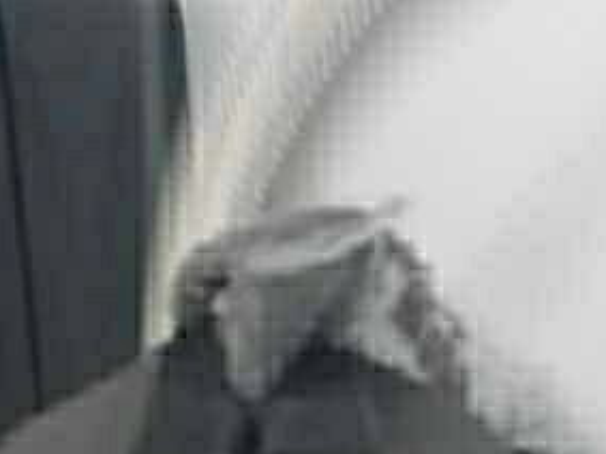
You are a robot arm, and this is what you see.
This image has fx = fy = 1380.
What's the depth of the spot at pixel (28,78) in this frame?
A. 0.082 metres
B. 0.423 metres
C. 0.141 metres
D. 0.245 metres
B.
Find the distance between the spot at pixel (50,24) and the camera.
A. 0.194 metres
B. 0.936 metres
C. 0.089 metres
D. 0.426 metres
D.
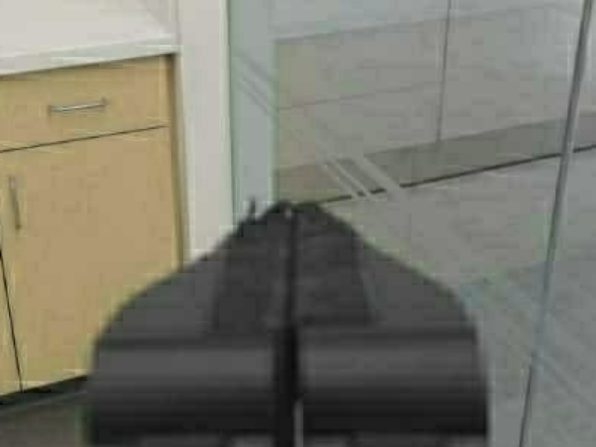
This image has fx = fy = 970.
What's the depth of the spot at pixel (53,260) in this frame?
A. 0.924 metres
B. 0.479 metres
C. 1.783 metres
C.
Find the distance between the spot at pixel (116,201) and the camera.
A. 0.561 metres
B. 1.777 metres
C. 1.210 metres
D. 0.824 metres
B.
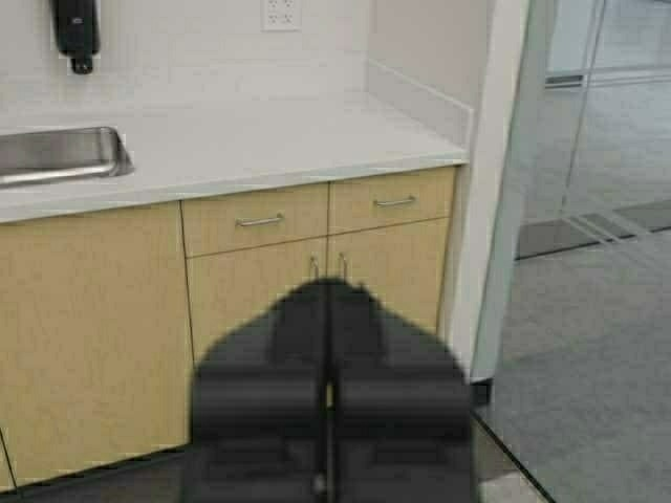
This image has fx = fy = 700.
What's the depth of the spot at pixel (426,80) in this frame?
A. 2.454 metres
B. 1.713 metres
B.
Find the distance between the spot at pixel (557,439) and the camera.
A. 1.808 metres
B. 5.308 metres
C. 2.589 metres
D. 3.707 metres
A.
